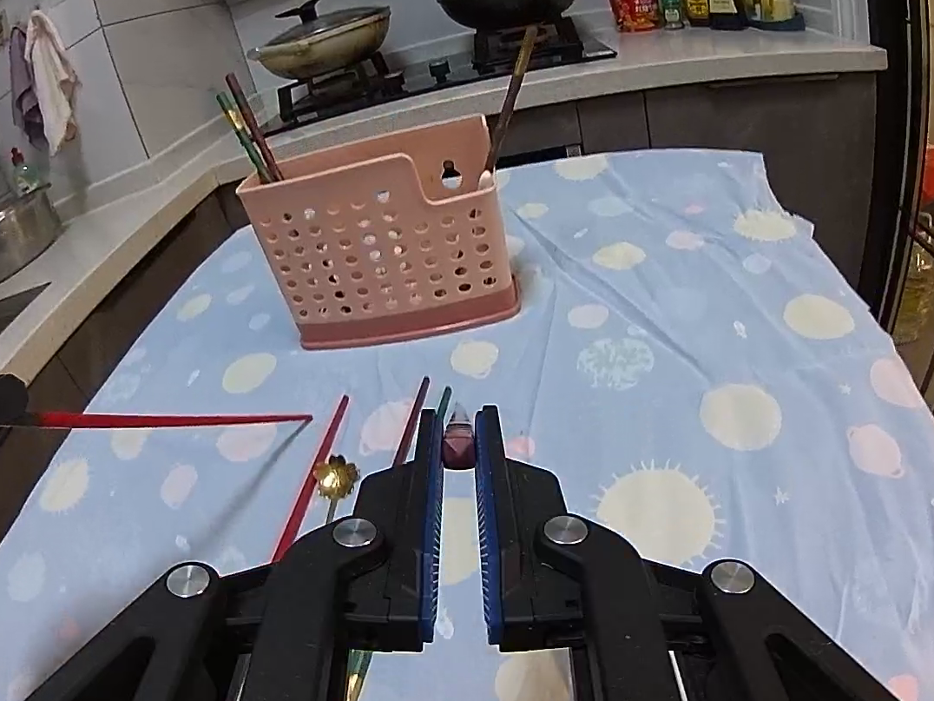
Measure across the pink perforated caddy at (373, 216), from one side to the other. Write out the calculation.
Physical size ≈ 16.0 cm
Edge pixels: (358, 141), (400, 339)
Size in the image = √((400 − 358)² + (339 − 141)²) = 202 px
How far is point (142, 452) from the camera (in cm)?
36.8
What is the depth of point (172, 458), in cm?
35.5
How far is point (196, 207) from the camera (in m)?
0.89
